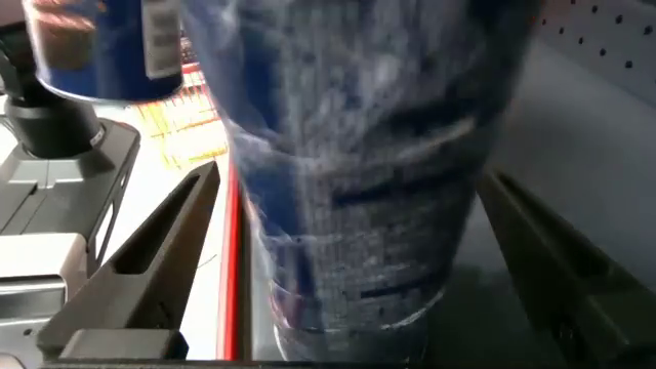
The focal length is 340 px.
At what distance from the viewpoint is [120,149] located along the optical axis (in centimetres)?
44.7

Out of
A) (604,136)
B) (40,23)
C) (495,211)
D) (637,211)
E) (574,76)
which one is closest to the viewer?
(495,211)

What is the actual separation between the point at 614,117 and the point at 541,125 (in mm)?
58

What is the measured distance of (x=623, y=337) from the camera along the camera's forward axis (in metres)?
0.063

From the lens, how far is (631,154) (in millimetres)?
238

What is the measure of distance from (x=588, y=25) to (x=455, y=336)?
29.0 centimetres

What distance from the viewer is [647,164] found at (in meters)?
0.229

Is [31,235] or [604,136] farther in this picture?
[31,235]

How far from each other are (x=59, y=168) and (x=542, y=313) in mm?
491

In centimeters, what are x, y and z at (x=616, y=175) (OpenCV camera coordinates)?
(19.6, -0.6, 22.4)

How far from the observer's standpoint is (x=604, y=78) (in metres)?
0.275

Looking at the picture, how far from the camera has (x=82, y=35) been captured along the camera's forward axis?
14.1cm

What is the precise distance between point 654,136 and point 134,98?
0.343 m

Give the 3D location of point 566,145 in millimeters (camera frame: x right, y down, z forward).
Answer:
(182, -30, 252)

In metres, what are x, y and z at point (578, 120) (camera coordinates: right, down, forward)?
(0.207, -0.052, 0.273)

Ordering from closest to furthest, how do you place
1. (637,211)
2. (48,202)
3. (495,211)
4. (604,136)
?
1. (495,211)
2. (637,211)
3. (604,136)
4. (48,202)

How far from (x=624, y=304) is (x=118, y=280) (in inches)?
4.23

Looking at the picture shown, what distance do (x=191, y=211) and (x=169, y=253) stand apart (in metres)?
0.016

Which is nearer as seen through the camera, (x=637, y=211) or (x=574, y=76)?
(x=637, y=211)

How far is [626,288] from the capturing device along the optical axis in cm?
7.2

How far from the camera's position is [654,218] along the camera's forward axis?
196 millimetres

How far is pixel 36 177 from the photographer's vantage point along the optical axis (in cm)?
38.8

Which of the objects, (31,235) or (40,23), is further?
(31,235)
